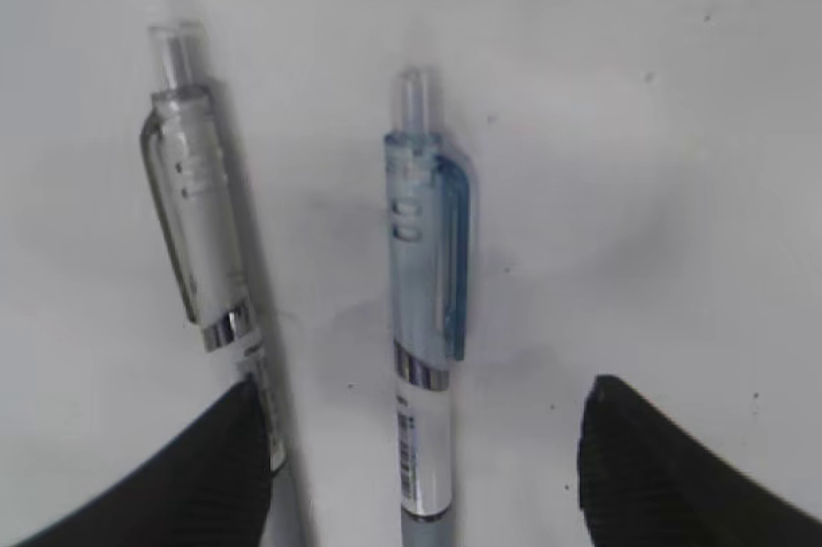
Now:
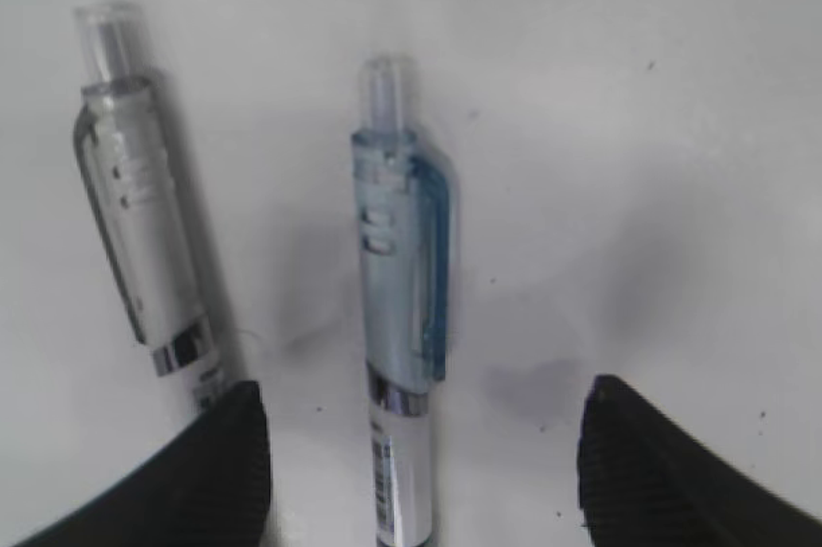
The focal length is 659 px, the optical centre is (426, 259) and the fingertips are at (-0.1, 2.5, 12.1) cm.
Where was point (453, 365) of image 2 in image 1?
[472, 346]
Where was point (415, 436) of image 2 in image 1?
[436, 409]
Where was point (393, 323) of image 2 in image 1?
[418, 304]
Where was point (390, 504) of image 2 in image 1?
[413, 473]
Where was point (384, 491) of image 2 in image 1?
[408, 460]
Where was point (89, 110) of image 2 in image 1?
[157, 113]
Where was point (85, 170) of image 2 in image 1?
[149, 165]
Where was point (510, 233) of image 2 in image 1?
[524, 225]
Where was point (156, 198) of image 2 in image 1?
[212, 190]
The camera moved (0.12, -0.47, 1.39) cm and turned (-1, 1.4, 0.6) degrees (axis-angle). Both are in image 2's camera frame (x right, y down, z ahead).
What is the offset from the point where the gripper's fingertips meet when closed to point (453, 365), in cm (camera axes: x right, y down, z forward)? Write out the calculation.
Same point in image 1: (472, 346)
Lens distortion: small
Corrected for the turn = (472, 346) rotated by (1, -1.4, -0.6) degrees = (457, 334)
Disparity in y = 334 - 365 = -31 px
Pixels from centre = 334 - 259 = 75 px
Depth = (focal length * move down - pixels from centre * move ahead) / disparity = (659 * (-0.47) - 75 * 1.39) / (-31) = (-309.73 - 104.25) / (-31) = -413.98 / (-31) = 13.4 cm
Right of the camera = (x - centre x) * depth / focal length = (453 - 426) * 13.4 / 659 = 0.5 cm
Down from the camera = (y - centre y) * depth / focal length = (365 - 259) * 13.4 / 659 = 2.2 cm
From the fingertips = (right, down, depth) - fingertips = (0.5, 2.2, 13.4) - (-0.1, 2.5, 12.1) = (0.6, -0.3, 1.3) cm
Between the fingers? maybe
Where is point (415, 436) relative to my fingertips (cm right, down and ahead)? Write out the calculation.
Same point in image 1: (436, 409)
Lens distortion: small
Corrected for the turn = (436, 409) rotated by (1, -1.4, -0.6) degrees = (421, 397)
Disparity in y = 397 - 436 = -39 px
Pixels from centre = 397 - 259 = 138 px
Depth = (focal length * move down - pixels from centre * move ahead) / disparity = (659 * (-0.47) - 138 * 1.39) / (-39) = (-309.73 - 191.82) / (-39) = -501.55 / (-39) = 12.9 cm
Right of the camera = (x - centre x) * depth / focal length = (415 - 426) * 12.9 / 659 = -0.2 cm
Down from the camera = (y - centre y) * depth / focal length = (436 - 259) * 12.9 / 659 = 3.5 cm
From the fingertips = (right, down, depth) - fingertips = (-0.2, 3.5, 12.9) - (-0.1, 2.5, 12.1) = (-0.1, 1.0, 0.8) cm
Between the fingers? maybe
